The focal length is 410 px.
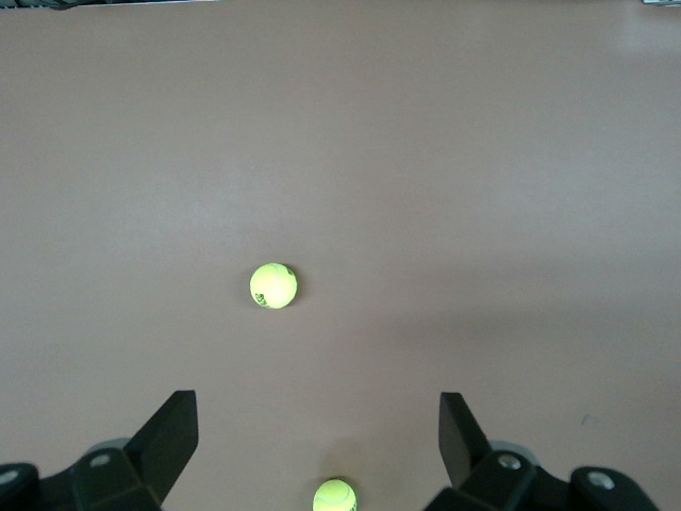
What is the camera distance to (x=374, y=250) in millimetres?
647

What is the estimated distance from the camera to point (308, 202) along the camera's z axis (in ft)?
2.104

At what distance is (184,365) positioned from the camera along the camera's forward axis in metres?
0.657

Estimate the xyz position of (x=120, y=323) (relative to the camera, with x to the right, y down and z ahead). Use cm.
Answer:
(-35.4, 10.0, 65.1)

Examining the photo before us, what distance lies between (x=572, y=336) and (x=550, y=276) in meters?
0.106

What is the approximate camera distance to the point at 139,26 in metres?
0.623

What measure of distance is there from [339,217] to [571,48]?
1.450ft

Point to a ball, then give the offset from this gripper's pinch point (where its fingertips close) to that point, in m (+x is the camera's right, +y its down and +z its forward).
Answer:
(273, 286), offset (-0.090, -0.024, 0.430)

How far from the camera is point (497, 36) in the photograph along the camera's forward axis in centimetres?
62.7

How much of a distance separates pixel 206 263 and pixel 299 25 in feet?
1.288

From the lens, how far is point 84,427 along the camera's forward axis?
2.172 feet

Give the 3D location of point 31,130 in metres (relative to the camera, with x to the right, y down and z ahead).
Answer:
(-0.482, -0.200, 0.631)

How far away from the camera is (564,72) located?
0.631 m

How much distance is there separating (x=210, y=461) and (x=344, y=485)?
222mm

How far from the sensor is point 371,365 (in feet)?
2.162
